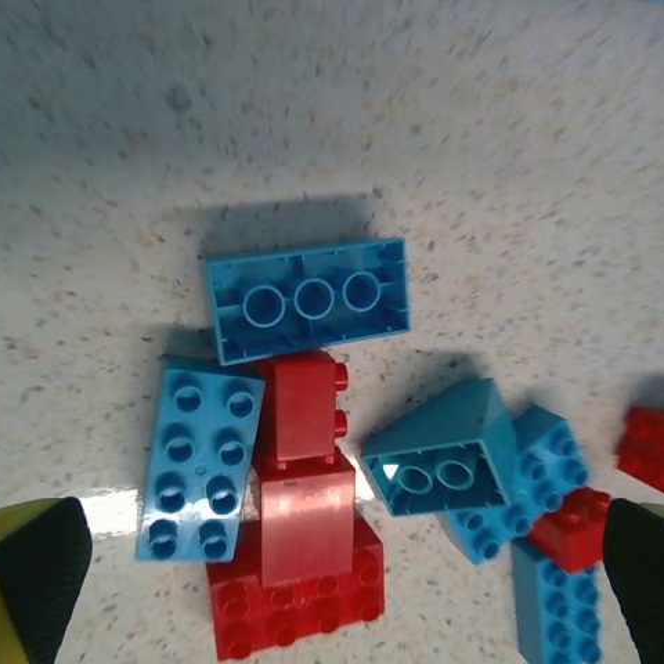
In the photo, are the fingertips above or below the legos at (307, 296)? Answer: below
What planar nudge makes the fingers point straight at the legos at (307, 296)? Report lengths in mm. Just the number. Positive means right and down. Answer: [-13, -4]
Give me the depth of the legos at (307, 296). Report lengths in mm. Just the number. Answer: 172
